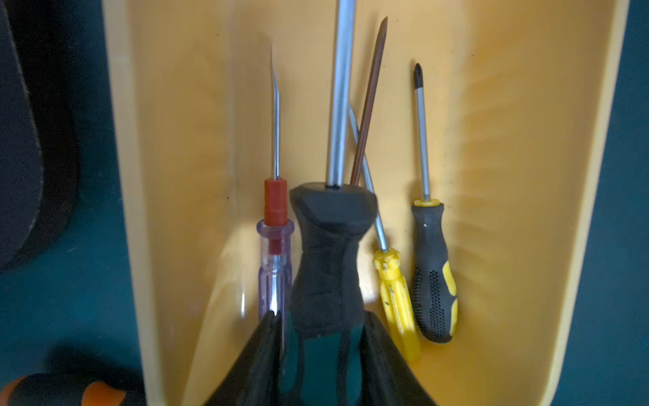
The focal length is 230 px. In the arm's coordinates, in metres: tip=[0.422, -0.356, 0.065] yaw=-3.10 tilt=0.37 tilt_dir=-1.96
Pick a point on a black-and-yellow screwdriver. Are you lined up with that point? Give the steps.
Black-and-yellow screwdriver: pixel (433, 285)
Going straight down, the gripper lands at: (322, 327)
Error right in the image ≈ 0.072 m
Error up in the image ≈ -0.004 m
Image right, in the arm's axes = (cos(yaw), sin(yaw)) = (cos(-3.10), sin(-3.10)) = (-0.999, -0.042)
Image up, in the arm's axes = (-sin(yaw), cos(yaw)) = (0.042, -0.999)
Move = error right × image right + error up × image up = 0.072 × (-0.999, -0.042) + (-0.004) × (0.042, -0.999) = (-0.072, 0.001) m
New position = tip + move = (0.422, -0.356) + (-0.072, 0.001) = (0.350, -0.355) m
Length of the move = √((-0.072)² + 0.001²) = 0.072 m
Lined up (within 0.02 m)? 0.072 ≥ 0.02, so no
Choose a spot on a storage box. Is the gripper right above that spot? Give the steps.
Storage box: pixel (519, 62)
Going straight down, the gripper lands at: (322, 327)
Error right in the image ≈ 0.095 m
Error up in the image ≈ 0.107 m
Image right, in the arm's axes = (cos(yaw), sin(yaw)) = (cos(-3.10), sin(-3.10)) = (-0.999, -0.042)
Image up, in the arm's axes = (-sin(yaw), cos(yaw)) = (0.042, -0.999)
Move = error right × image right + error up × image up = 0.095 × (-0.999, -0.042) + 0.107 × (0.042, -0.999) = (-0.090, -0.111) m
New position = tip + move = (0.422, -0.356) + (-0.090, -0.111) = (0.332, -0.467) m
Length of the move = √((-0.090)² + (-0.111)²) = 0.143 m
Lined up (within 0.02 m)? 0.143 ≥ 0.02, so no
